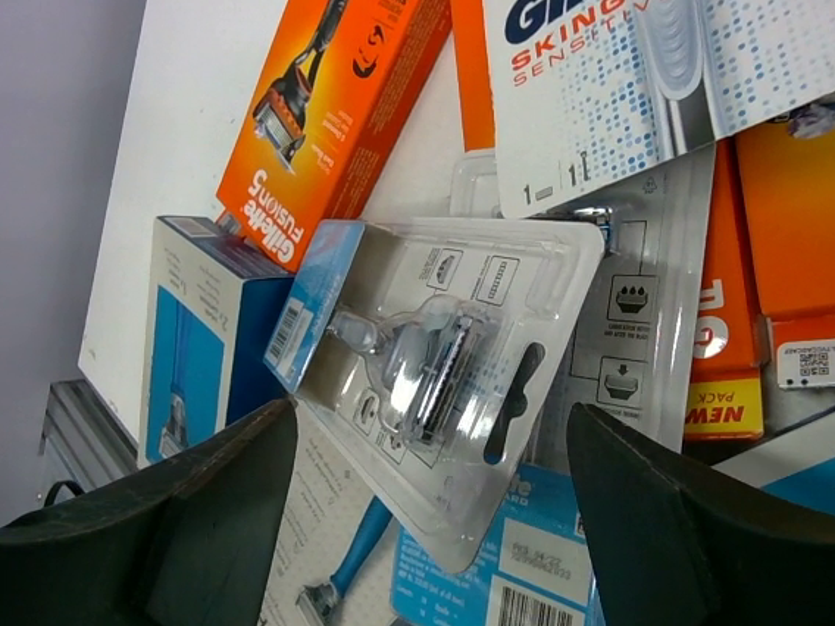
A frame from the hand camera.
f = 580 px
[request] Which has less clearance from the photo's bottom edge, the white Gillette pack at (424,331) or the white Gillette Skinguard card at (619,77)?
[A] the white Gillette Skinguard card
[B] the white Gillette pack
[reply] [B] the white Gillette pack
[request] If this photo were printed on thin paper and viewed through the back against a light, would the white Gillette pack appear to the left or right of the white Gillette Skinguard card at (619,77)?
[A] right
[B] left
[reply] [A] right
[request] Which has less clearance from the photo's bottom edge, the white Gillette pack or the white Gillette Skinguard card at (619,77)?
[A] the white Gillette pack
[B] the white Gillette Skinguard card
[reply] [A] the white Gillette pack
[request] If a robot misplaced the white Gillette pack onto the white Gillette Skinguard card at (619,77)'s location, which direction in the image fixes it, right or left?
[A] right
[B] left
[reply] [B] left
